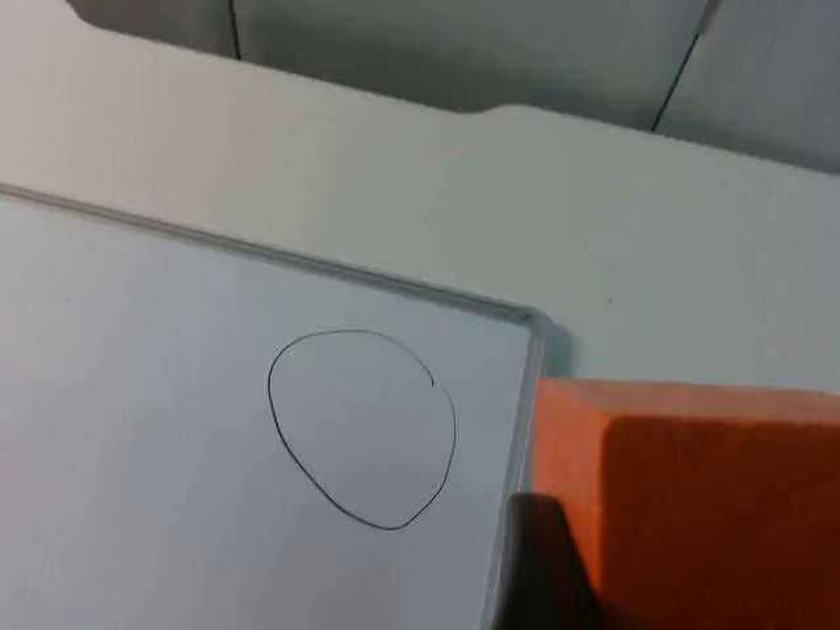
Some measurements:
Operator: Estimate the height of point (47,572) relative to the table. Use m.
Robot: 0.000m.
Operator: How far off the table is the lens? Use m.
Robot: 0.478m.
